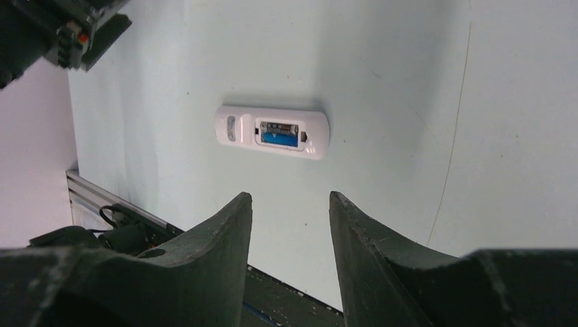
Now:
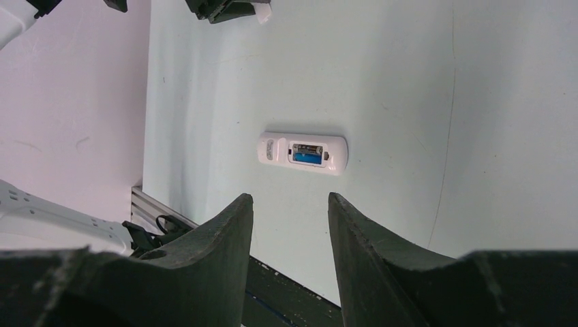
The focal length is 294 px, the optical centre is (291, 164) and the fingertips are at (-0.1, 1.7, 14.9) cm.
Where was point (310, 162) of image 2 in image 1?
[283, 144]
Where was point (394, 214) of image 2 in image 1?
[389, 206]
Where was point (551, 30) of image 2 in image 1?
out of view
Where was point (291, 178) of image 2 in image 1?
[261, 163]
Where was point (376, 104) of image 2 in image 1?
[364, 70]
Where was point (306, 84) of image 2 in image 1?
[272, 43]
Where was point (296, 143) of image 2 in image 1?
[264, 121]
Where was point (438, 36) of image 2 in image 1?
out of view
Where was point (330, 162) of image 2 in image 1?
[308, 144]
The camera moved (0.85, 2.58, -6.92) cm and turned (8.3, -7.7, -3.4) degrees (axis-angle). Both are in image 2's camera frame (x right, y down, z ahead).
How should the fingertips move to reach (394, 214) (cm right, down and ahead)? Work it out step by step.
Same point in image 1: (389, 206)
Lens distortion: small
With the camera's turn undone = (389, 206) rotated by (-8.3, 7.7, 3.4) degrees = (435, 262)
Parallax in y = 262 - 214 = 48 px
Pixels from centre = 262 - 164 = 98 px
Depth = (focal length × move down - pixels from centre × move ahead) / parallax = (294 × 2.58 - 98 × (-6.92)) / 48 = (758.52 - (-678.16)) / 48 = 1436.68 / 48 = 29.9 cm
Right of the camera = (x - centre x) × depth / focal length = (394 - 291) × 29.9 / 294 = 10.5 cm
Down from the camera = (y - centre y) × depth / focal length = (214 - 164) × 29.9 / 294 = 5.1 cm
From the fingertips = (right, down, depth) - fingertips = (10.5, 5.1, 29.9) - (-0.1, 1.7, 14.9) = (10.6, 3.4, 15.0) cm
Would the fingertips close on that exact spot? no
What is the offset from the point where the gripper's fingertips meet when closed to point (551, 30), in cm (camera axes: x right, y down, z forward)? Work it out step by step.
Same point in image 1: out of view, so can't triangulate
Estimated depth ≈ 22.1 cm
Right of the camera ≈ 19.8 cm
Down from the camera ≈ -10.2 cm
From the fingertips = (right, down, depth) - fingertips = (19.8, -10.2, 22.1) - (-0.1, 1.7, 14.9) = (19.9, -11.9, 7.2) cm
Would the fingertips close on that exact spot? no
